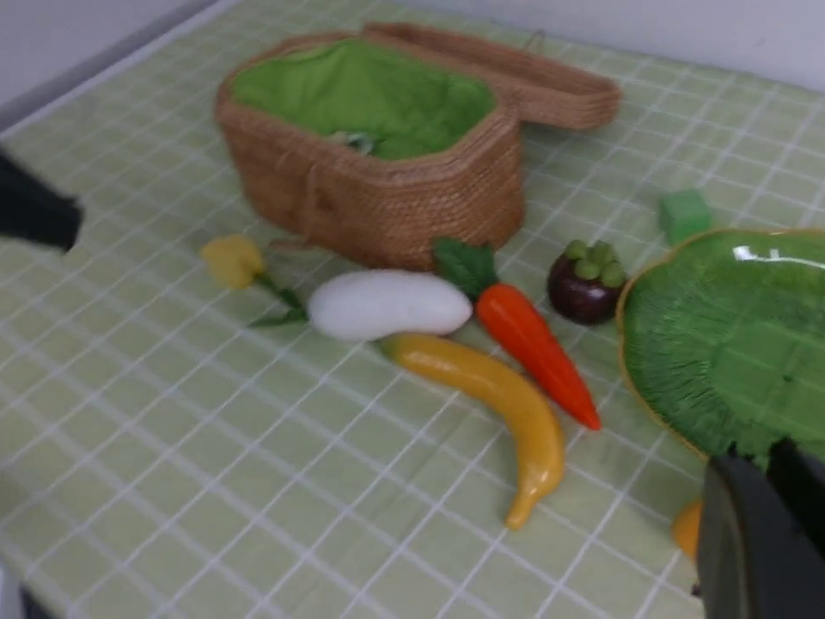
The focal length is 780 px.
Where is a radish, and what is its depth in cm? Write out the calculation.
Position in the image: (372, 303)
Edges: (307, 311), (466, 297)
Size in pixels = √((466 − 307)² + (311 − 297)²) = 160 px
Real size ≈ 12.4 cm
Depth = focal length × real size / size in pixels = 780 × 12.4 / 160 = 60.5 cm
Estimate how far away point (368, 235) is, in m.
0.645
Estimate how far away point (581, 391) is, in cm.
55.7
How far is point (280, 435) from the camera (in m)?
0.582
